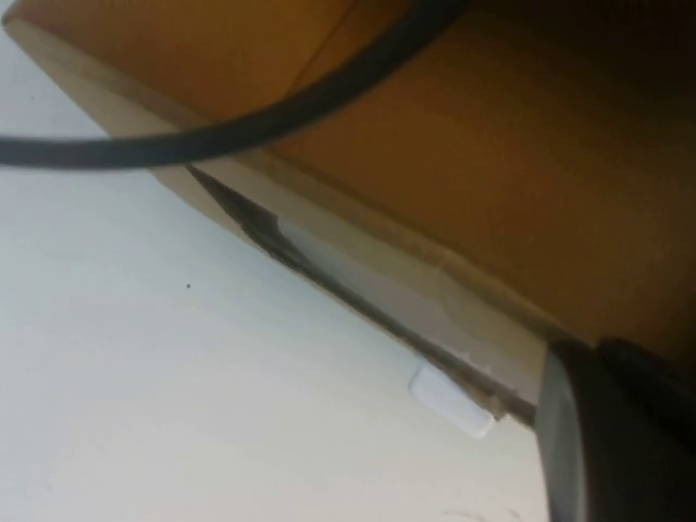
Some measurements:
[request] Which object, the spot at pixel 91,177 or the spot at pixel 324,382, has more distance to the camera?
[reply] The spot at pixel 91,177
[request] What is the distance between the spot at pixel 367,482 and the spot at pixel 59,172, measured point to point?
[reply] 31.3cm
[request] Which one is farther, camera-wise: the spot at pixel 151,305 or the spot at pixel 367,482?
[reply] The spot at pixel 151,305
